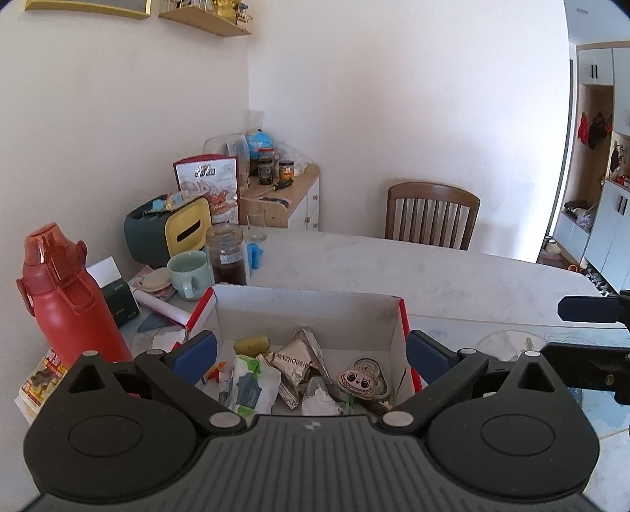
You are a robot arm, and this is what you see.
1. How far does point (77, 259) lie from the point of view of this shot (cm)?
Close to 25.8 cm.
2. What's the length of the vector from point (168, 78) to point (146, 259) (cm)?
approx 54.8 cm
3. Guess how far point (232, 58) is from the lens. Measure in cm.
Somewhere near 100.4 cm.
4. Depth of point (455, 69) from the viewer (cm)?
About 100.7 cm from the camera.
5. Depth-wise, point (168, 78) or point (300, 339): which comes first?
Point (300, 339) is closer to the camera.
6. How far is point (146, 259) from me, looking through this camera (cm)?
61.0 cm, roughly.
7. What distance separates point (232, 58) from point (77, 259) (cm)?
Approximately 114.1 cm.
